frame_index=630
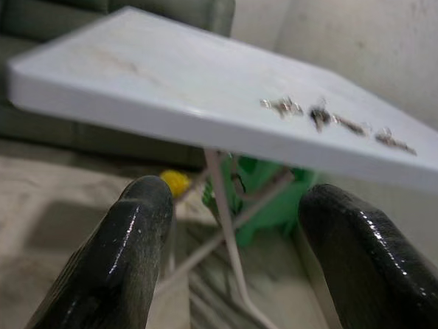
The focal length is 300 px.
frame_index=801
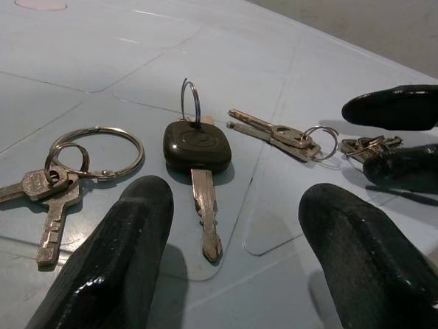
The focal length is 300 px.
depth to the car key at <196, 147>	14.1 cm
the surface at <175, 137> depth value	14.3 cm
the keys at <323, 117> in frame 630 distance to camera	48.5 cm
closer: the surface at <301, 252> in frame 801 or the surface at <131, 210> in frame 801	the surface at <131, 210> in frame 801
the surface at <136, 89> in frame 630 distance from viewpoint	36.7 cm
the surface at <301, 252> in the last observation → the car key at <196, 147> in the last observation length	6.5 cm
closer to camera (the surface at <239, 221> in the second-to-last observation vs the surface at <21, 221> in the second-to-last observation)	the surface at <239, 221> in the second-to-last observation
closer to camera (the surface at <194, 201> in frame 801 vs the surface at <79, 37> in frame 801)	the surface at <194, 201> in frame 801
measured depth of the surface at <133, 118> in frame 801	17.4 cm
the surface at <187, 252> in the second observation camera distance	11.0 cm
